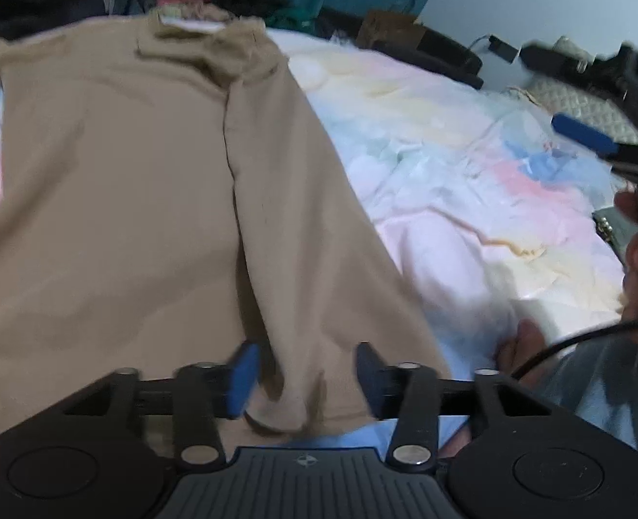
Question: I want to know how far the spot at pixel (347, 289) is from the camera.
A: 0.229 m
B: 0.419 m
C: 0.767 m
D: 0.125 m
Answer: A

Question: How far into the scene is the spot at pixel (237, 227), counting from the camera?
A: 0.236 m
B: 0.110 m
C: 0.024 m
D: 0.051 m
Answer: A

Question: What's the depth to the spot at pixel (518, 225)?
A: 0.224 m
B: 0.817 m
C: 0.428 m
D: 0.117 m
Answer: C

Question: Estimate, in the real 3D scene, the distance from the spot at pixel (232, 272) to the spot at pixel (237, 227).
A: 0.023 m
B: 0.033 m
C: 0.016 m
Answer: B

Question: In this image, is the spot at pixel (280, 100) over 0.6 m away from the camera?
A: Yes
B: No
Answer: B

